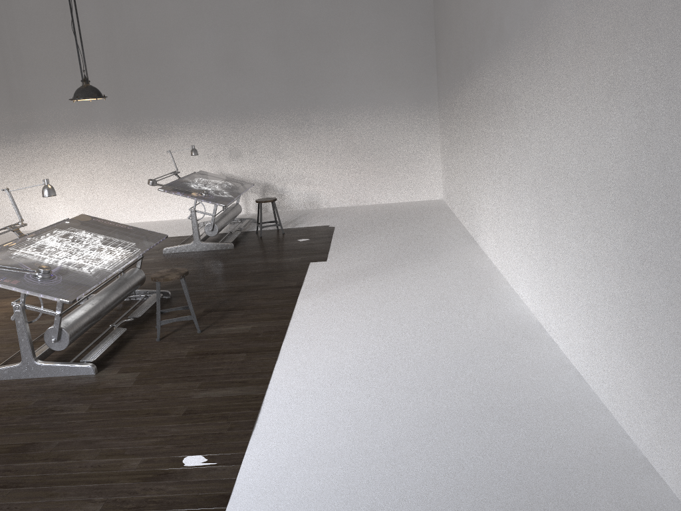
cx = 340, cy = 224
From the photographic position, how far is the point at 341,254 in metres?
7.19

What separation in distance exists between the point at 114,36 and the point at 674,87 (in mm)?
9642

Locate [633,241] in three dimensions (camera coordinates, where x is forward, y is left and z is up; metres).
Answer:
(2.83, -1.41, -0.08)

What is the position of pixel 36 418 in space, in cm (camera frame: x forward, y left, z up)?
(377, 195, -124)

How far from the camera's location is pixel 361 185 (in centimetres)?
1039

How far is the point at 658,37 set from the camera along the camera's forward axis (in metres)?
2.45

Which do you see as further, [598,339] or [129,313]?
[129,313]

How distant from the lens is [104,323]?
17.9 ft

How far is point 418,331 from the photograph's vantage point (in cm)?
465

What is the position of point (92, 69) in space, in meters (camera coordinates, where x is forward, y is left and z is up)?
(10.16, 4.29, 2.68)

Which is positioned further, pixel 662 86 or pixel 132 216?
pixel 132 216

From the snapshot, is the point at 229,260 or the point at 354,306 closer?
the point at 354,306

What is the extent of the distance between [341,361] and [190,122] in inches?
282

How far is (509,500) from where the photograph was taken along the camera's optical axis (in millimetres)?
2649

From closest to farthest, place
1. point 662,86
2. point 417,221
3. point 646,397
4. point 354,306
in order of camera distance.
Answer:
point 662,86, point 646,397, point 354,306, point 417,221

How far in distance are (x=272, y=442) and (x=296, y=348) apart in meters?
1.27

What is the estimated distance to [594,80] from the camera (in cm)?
317

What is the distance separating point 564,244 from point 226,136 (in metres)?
7.50

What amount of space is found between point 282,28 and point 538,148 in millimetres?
6680

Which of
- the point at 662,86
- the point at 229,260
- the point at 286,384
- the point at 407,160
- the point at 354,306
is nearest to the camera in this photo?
the point at 662,86

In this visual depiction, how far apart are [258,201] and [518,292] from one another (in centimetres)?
439

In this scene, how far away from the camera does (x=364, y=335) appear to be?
4653 mm

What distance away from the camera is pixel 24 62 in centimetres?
1019
